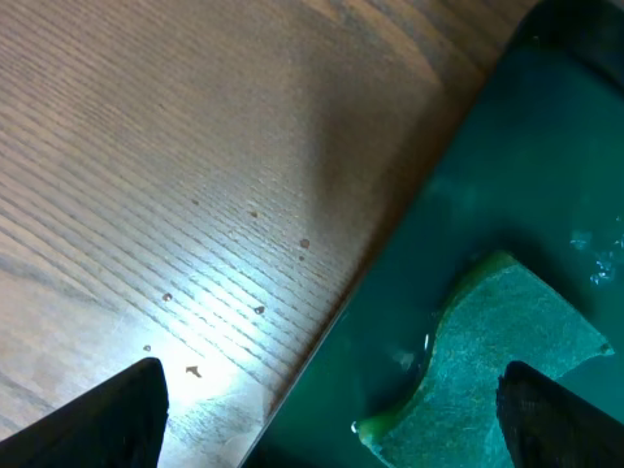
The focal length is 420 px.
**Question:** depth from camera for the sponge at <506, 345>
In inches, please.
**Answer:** 7.6 in

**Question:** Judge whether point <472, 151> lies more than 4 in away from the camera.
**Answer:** yes

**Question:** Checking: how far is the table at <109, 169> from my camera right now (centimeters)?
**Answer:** 21.8 cm

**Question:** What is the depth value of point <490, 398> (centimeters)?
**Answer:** 19.3 cm

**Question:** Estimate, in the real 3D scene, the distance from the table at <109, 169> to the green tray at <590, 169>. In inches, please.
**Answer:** 9.7 in

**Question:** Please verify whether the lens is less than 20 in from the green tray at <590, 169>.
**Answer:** yes

